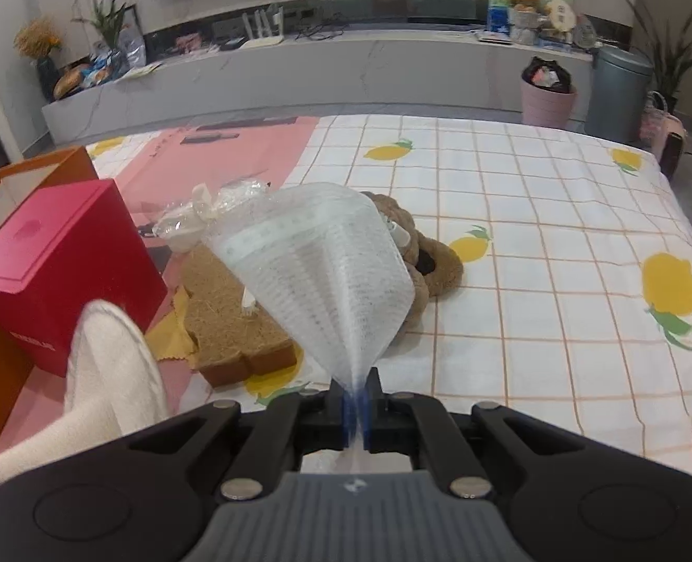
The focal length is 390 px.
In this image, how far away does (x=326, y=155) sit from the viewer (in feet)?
1.48

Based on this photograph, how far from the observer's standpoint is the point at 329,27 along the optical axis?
5.055 feet

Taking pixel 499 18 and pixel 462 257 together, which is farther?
pixel 499 18

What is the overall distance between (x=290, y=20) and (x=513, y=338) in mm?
1861

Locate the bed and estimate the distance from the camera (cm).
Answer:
(546,245), 31.0 cm

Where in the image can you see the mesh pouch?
(322, 271)

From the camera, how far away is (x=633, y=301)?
0.26 meters

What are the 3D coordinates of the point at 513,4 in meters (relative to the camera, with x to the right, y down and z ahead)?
(0.710, -1.197, 1.258)

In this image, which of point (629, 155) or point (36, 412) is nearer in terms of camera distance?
point (36, 412)

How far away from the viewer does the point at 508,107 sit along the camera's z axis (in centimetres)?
143.0

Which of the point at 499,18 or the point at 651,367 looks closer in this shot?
the point at 651,367

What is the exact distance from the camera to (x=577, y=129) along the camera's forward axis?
1.32 meters

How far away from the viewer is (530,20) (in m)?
1.22

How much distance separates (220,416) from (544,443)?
2.79 inches

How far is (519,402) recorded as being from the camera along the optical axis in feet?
0.71

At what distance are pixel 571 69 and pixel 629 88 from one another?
27.3cm

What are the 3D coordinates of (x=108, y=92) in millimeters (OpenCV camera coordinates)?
(-1316, -1036, 1670)

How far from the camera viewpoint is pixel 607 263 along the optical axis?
0.940ft

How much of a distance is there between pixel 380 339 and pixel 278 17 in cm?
190.3
